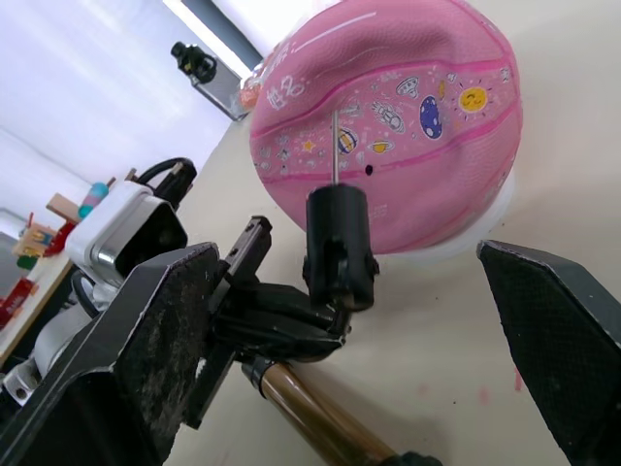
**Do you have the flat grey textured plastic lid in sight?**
nope

